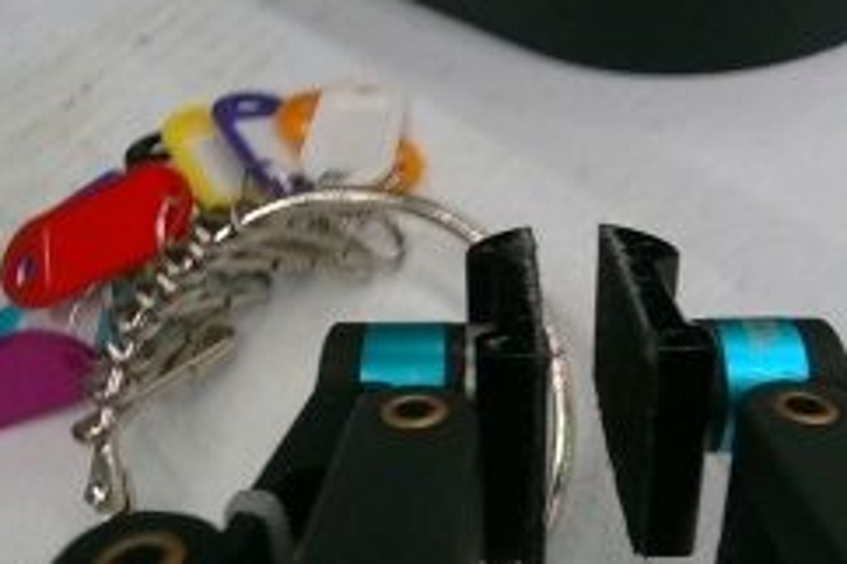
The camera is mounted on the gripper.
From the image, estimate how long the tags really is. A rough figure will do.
About 44 mm.
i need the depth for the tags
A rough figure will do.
Roughly 152 mm from the viewpoint.
